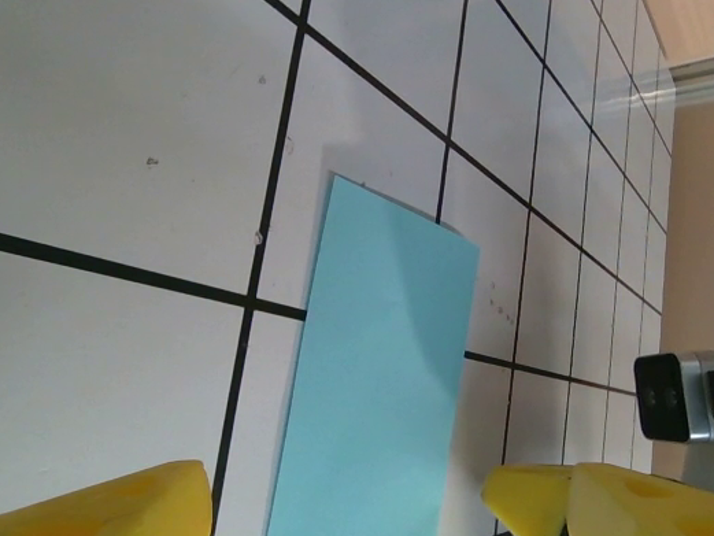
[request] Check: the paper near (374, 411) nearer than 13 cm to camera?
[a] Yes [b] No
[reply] [b] No
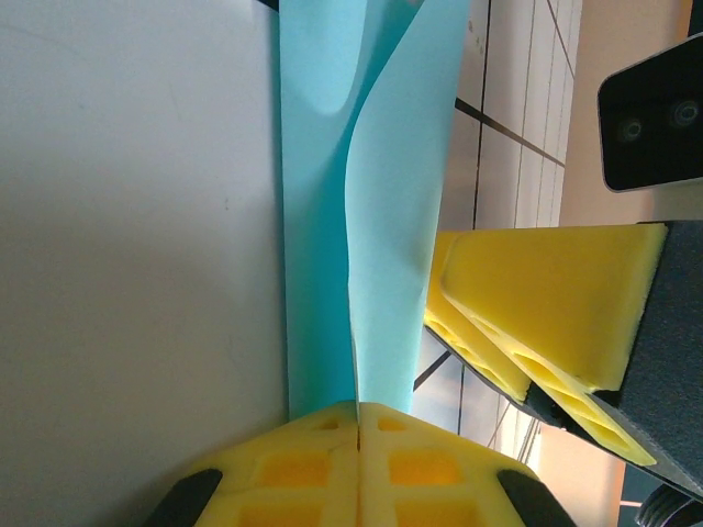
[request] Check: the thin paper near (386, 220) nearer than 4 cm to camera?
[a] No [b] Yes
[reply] [a] No
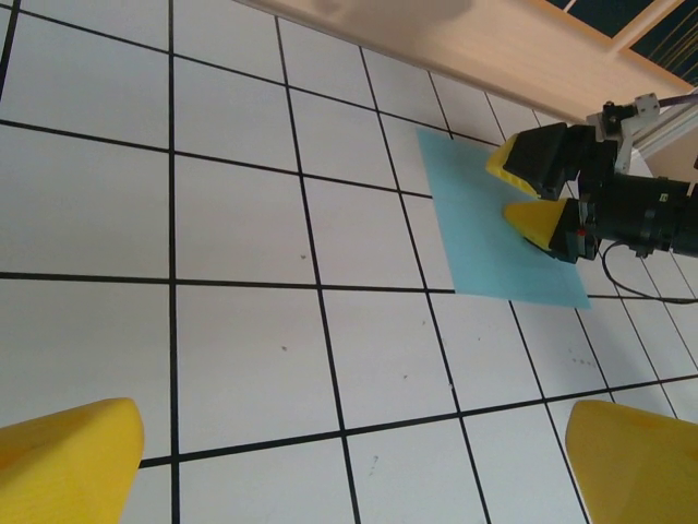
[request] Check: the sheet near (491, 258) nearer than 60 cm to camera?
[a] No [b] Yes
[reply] [b] Yes
